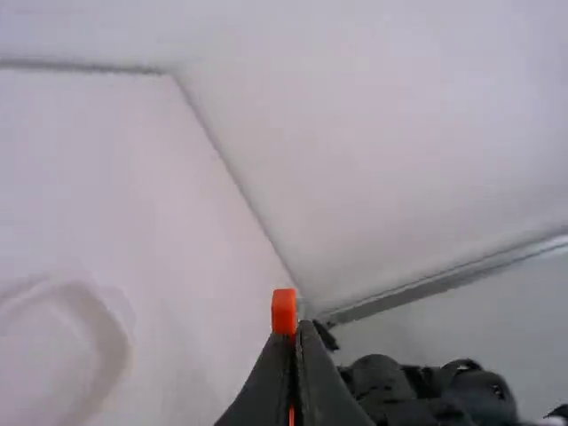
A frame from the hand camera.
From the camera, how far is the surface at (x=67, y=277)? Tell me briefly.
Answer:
423 mm, roughly.
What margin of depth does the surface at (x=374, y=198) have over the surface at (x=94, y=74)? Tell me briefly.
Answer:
Approximately 270 mm.
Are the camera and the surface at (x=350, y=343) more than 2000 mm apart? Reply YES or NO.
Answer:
NO.
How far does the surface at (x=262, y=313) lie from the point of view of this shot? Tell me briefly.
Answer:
Roughly 793 mm.
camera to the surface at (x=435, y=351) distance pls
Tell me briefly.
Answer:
Roughly 980 mm.
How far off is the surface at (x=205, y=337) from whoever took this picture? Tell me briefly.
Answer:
Roughly 596 mm.
